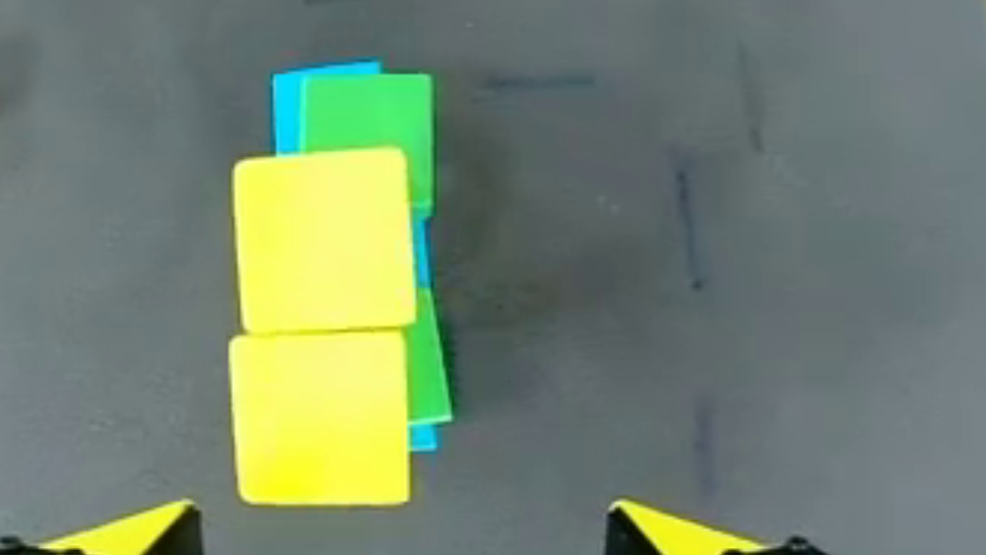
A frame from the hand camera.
**Is the yellow cube near column 319, row 402 thinner than 70 millimeters across?**
Yep

**In the frame, which way do you look from the yellow cube near column 319, row 402 to find the green cube near column 384, row 111: down or up?**
Up

**hey, quick one: which side does the yellow cube near column 319, row 402 need to scoot toward to be centred horizontally in the picture?**
Right

